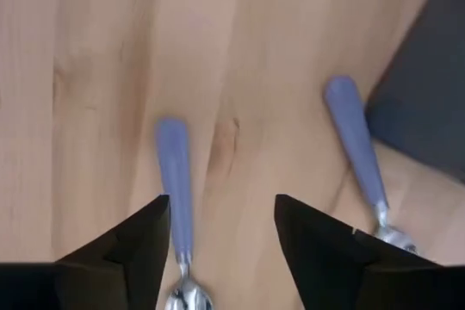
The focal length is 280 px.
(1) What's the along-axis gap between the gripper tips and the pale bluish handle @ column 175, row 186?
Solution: 2.2 inches
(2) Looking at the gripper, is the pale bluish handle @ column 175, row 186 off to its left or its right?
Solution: left
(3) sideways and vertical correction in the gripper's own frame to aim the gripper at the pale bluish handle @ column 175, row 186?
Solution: 1.0 inches to the left, then 0.8 inches down
